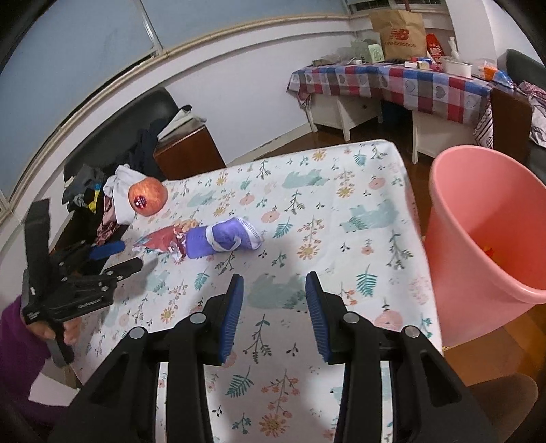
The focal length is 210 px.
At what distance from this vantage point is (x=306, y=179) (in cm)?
29.7

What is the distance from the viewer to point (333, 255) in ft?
0.657

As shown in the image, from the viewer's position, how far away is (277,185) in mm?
311

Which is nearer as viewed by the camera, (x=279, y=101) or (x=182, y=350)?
(x=182, y=350)

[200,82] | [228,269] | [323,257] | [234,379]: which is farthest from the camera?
[200,82]

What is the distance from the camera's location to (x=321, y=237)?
221mm

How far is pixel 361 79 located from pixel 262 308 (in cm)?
119.1

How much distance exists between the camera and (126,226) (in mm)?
670

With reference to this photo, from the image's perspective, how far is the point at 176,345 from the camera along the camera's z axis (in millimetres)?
61

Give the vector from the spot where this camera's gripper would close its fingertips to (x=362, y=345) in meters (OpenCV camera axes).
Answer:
(0.031, 0.007, -0.067)

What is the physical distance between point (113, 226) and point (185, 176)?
436 mm

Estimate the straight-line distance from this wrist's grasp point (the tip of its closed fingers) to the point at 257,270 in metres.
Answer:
0.092

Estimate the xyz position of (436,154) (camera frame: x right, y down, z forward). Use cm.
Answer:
(83.9, -36.4, 79.7)

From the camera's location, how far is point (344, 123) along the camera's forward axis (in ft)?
4.115

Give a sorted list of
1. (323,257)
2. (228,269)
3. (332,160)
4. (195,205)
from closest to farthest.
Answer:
(323,257)
(228,269)
(332,160)
(195,205)

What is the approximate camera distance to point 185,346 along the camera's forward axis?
6.2cm

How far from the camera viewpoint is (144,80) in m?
0.833

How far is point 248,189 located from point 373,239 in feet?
0.673

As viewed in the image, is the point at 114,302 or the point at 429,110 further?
the point at 429,110

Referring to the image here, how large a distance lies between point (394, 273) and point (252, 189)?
0.239 metres

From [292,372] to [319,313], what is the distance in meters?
0.087

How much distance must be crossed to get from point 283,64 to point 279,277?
1.590m

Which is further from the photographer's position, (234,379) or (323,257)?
(323,257)

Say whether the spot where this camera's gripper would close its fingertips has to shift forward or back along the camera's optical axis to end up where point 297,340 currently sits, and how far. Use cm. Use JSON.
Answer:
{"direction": "forward", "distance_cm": 2.4}

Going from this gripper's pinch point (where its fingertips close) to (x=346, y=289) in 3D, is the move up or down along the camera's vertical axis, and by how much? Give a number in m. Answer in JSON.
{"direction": "down", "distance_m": 0.020}

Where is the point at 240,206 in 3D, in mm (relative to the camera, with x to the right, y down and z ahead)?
(-50, -27, 306)

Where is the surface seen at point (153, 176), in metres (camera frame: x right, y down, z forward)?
(-0.466, -0.188, 0.705)
